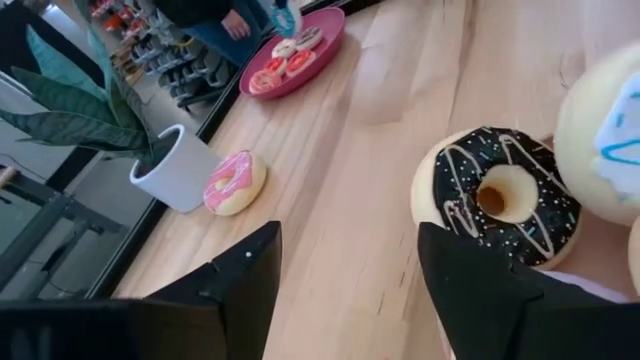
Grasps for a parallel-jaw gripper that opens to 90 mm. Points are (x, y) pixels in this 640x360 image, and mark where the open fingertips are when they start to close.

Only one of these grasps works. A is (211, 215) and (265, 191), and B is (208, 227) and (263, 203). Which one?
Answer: A

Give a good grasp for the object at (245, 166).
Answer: [[215, 217], [265, 159]]

